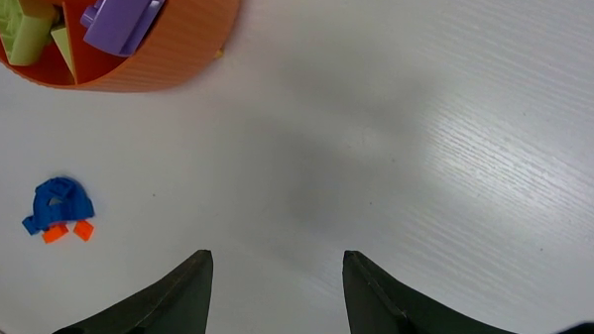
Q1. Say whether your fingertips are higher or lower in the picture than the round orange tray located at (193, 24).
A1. lower

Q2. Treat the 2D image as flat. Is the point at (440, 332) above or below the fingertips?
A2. below

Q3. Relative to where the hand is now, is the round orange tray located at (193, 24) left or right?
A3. left

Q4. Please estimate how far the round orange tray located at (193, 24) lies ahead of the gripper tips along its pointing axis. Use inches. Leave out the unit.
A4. 5.0

